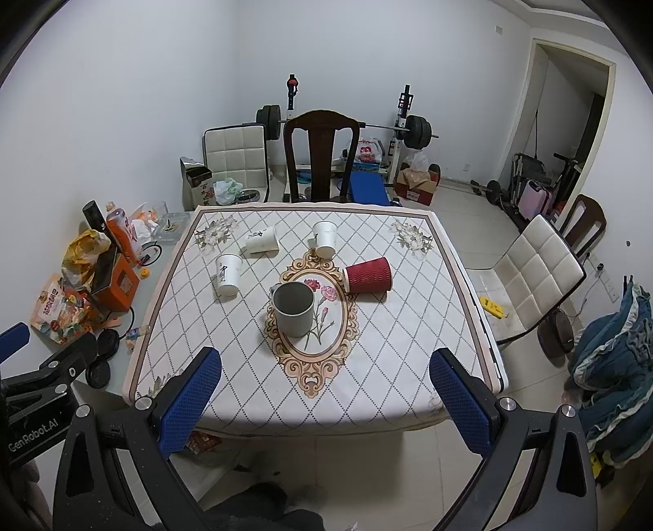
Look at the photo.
Operator: Which of point (480,234) or point (460,275) is the shorter distance from the camera?
Robot: Going with point (460,275).
Operator: Next, the distance between point (460,275) and point (458,113). [mm] A rough figure will do.
Robot: I get 2364 mm.
Operator: How far is point (407,482) from where the picture was taken in mm? A rough figure will do.
Robot: Maybe 816 mm.
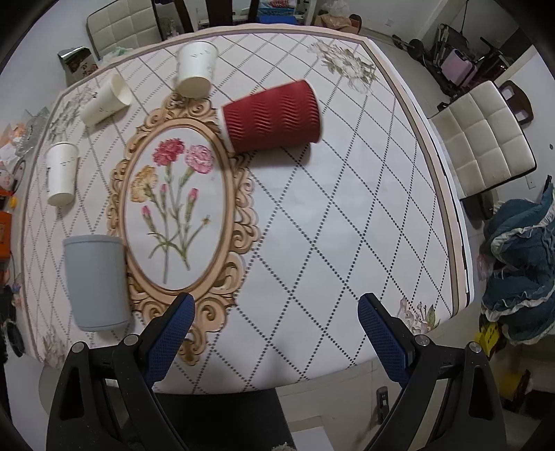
Operator: Which of point (287,121) or point (117,130) is the shorter distance from the camera?
Robot: Going with point (287,121).
Operator: Next, the distance between point (287,121) and point (377,282). [mm] A rough figure will do.
Robot: I get 223 mm.
Operator: How far is point (377,282) from where the picture was taken in mm? A rough figure will do.
Robot: Maybe 252 mm.
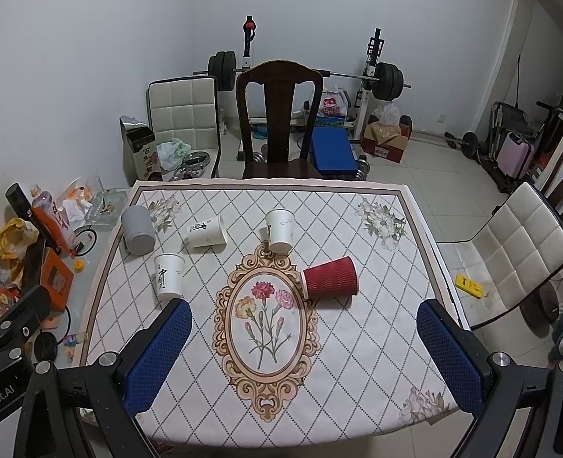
Operator: Which of point (421,441) or point (433,254) is the shorter distance from the camera?
Robot: Going with point (433,254).
Operator: Next, the distance between point (433,254) and point (488,230). [mm] A rough figure will do.
Robot: I get 594 mm.
Operator: How far is point (492,98) from where the picture was taken in mm? A rough figure will do.
Robot: Maybe 2053 mm.
